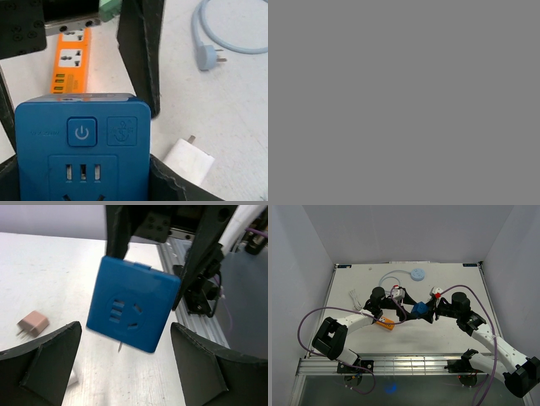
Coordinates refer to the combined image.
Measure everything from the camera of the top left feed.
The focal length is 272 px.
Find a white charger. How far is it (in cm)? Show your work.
Pixel: (187, 159)
Edge pixels: (173, 146), (208, 171)
Span in the image = sqrt((208 - 173)**2 + (171 - 146)**2) = 43 px
Actual span ~ 5.2 cm
Depth = focal length * actual span / span in the image = 272 * 5.2 / 43 = 32.9 cm
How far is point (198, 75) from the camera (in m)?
0.42
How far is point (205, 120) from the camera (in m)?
0.39
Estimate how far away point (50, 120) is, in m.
0.12
